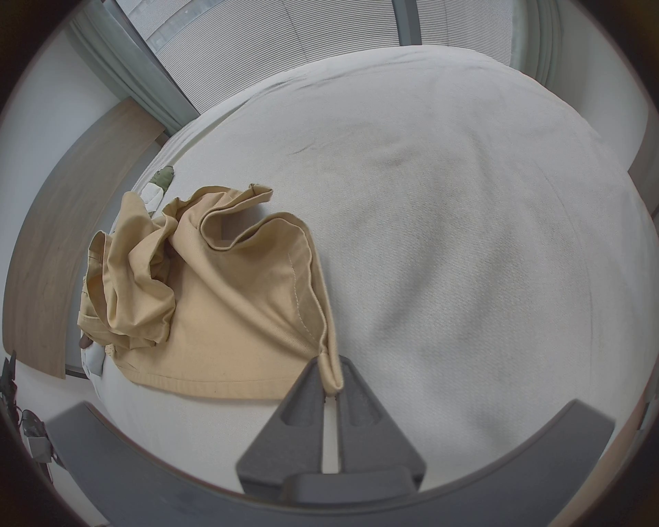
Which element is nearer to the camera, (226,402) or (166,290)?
(226,402)

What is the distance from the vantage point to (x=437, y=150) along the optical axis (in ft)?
0.439

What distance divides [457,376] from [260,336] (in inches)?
4.83

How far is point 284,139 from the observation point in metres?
0.216

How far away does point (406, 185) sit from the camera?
129mm

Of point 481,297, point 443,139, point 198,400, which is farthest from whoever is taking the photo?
point 443,139

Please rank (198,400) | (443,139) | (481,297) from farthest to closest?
(443,139), (198,400), (481,297)

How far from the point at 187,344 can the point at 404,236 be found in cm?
19.8

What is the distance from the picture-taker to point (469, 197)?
0.108m

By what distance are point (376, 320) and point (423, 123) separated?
0.221m

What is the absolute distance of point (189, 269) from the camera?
0.152 meters

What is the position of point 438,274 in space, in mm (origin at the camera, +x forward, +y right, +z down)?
(99, 68, 7)

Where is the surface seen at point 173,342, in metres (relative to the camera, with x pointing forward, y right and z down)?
(0.128, -0.148, 0.075)

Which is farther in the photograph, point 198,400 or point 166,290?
point 166,290

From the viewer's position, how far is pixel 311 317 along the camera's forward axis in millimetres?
95

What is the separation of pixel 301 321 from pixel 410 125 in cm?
22.8

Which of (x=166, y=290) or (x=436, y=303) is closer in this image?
(x=436, y=303)

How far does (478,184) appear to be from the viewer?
109mm

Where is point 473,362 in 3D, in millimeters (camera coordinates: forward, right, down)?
(75, 83, 56)

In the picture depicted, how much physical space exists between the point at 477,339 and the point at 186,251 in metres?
0.222

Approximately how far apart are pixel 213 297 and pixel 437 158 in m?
0.231

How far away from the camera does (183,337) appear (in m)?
0.127

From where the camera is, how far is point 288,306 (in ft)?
0.346
